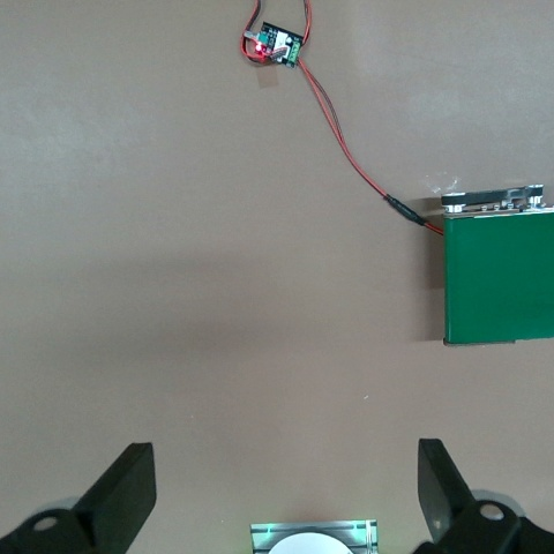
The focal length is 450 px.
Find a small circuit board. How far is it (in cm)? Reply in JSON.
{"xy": [282, 45], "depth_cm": 50.5}
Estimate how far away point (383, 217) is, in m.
0.563
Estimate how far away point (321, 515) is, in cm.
68.0
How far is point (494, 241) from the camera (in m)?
0.497
